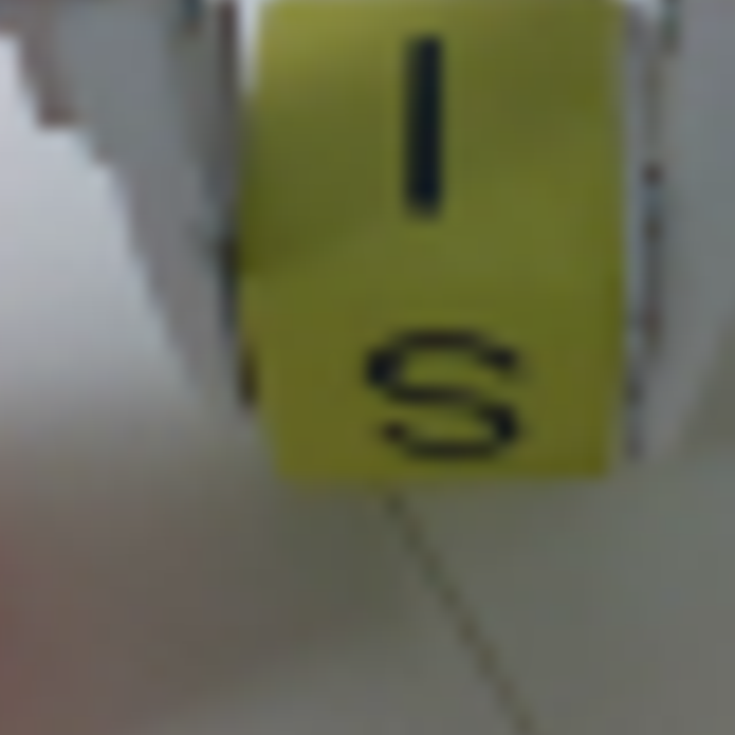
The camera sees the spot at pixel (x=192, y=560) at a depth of 8.1in.
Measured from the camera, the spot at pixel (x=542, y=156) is 7.8in away.
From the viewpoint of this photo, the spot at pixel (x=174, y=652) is 7.9in away.
